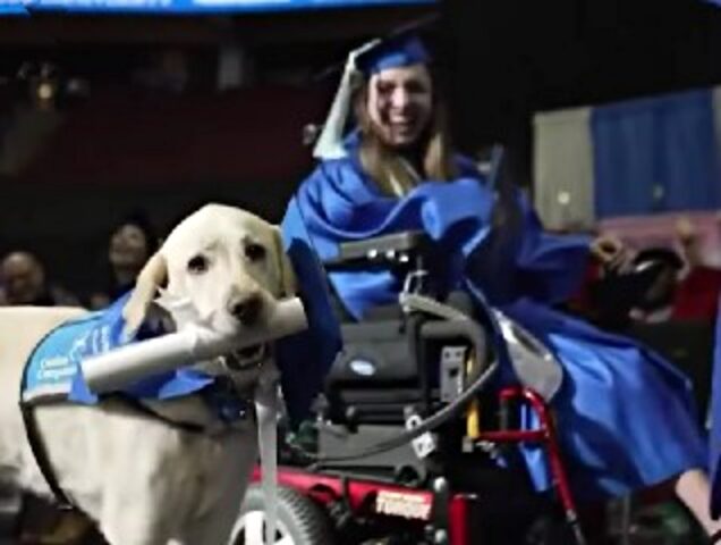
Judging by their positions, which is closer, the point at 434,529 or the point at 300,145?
the point at 434,529

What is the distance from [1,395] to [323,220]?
5.00 ft

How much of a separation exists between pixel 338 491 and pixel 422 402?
536 mm

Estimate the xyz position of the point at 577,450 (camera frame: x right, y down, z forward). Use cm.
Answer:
(73, 60, 623)

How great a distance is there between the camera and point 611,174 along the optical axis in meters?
10.0

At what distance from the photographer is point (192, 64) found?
37.3 ft

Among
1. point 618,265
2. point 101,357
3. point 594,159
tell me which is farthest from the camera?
point 594,159

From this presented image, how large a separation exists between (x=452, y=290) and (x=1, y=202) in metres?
5.78

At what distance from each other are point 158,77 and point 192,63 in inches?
9.5

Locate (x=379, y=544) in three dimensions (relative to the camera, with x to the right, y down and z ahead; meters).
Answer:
(0.07, 0.95, 6.45)

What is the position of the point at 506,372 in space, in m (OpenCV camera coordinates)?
(0.50, 0.34, 6.27)

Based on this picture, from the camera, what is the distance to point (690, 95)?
972 cm

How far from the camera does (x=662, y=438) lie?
6359 millimetres

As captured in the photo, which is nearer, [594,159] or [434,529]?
[434,529]

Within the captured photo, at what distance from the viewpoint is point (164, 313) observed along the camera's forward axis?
511 cm

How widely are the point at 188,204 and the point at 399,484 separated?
4.77m

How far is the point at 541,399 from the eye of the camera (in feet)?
20.1

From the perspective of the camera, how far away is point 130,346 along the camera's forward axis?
16.4ft

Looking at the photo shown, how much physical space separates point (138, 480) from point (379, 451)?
4.48ft

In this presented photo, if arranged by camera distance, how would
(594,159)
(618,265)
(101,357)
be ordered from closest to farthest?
(101,357)
(618,265)
(594,159)

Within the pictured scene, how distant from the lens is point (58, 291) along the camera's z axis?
1059cm

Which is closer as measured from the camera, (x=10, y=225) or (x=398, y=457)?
(x=398, y=457)

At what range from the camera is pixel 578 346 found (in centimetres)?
645
